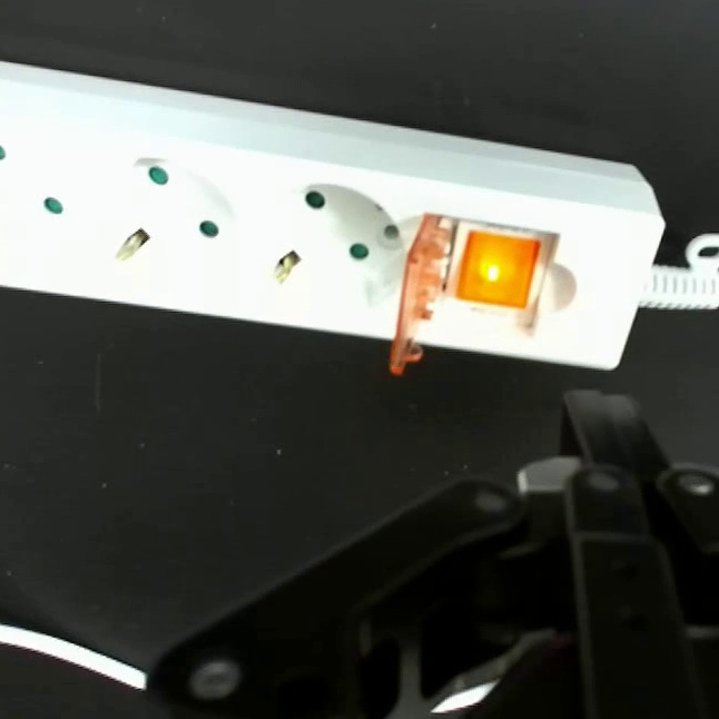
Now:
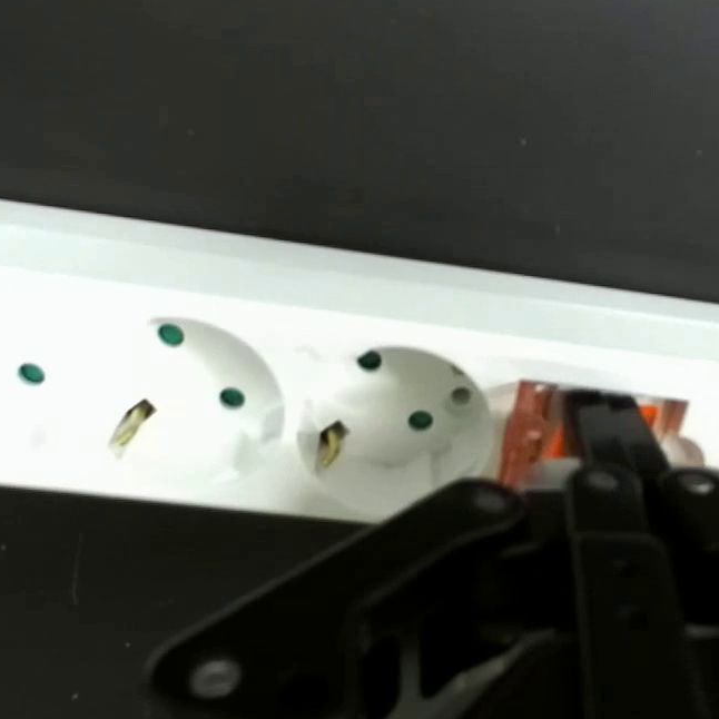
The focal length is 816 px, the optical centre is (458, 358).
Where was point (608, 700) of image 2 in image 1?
on the gripper
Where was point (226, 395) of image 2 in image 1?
[204, 226]
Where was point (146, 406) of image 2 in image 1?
[142, 234]
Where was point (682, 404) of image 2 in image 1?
[556, 236]
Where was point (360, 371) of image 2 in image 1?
[307, 207]
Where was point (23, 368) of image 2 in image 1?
[47, 201]
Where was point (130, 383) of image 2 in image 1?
[129, 214]
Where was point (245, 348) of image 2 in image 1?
[215, 187]
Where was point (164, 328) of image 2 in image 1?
[152, 170]
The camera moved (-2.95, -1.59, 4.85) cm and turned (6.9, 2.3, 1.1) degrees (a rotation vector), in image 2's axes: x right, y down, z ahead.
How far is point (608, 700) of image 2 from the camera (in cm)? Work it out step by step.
Same point in image 1: it moves with the camera, so can't triangulate
Estimated depth ~ 7.5 cm
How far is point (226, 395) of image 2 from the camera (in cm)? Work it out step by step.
Same point in image 1: (204, 226)
Lens distortion: small
With the camera's turn undone = (204, 226) rotated by (-6.9, -2.3, -1.1) degrees = (169, 330)
Disparity in y = 330 - 395 = -65 px
Pixels from centre = 330 - 358 = -28 px
Depth = (focal length * move down - pixels from centre * move ahead) / disparity = (816 * (-1.59) - (-28) * 4.85) / (-65) = (-1297.44 - (-135.8)) / (-65) = -1161.64 / (-65) = 17.9 cm
